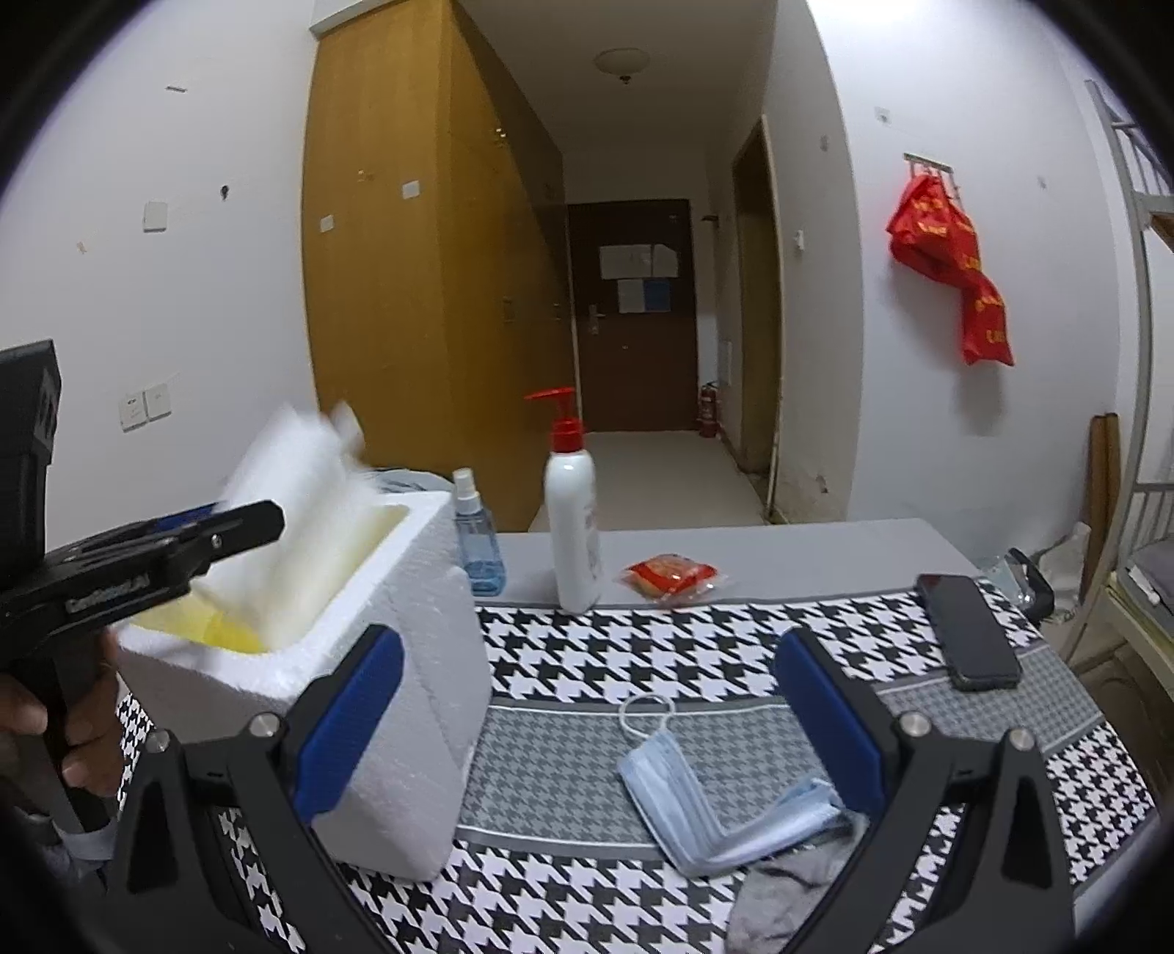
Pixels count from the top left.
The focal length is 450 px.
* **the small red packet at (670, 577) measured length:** 8.2 cm
